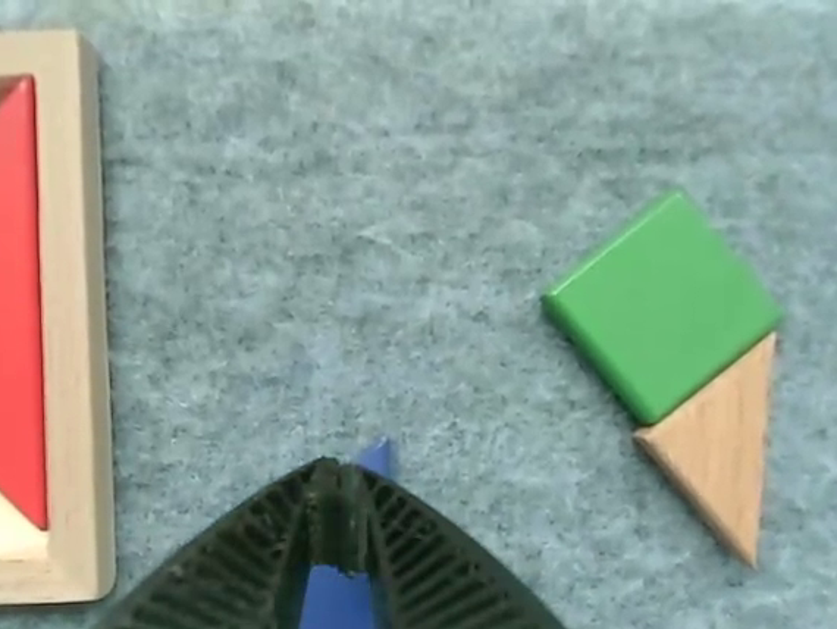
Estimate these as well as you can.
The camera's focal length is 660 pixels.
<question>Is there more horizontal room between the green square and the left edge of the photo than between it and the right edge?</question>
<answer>yes</answer>
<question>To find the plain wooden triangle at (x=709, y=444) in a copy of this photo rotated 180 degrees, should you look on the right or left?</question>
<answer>left</answer>
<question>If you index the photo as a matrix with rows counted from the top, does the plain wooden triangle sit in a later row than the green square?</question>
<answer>yes</answer>
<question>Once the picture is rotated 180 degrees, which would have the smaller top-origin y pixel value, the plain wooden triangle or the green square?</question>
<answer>the plain wooden triangle</answer>
